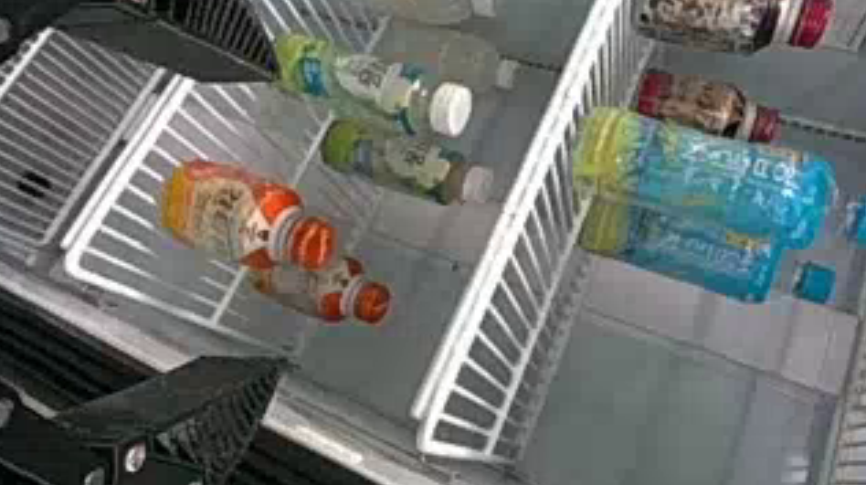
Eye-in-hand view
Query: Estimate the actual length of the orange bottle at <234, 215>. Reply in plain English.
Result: The estimated length of the orange bottle at <234, 215> is 0.138 meters.
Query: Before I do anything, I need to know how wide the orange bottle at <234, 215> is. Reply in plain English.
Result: Side to side, the width of the orange bottle at <234, 215> is about 0.062 meters.
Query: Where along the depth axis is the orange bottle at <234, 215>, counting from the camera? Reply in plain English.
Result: The estimated depth of the orange bottle at <234, 215> from the camera is 0.430 meters.
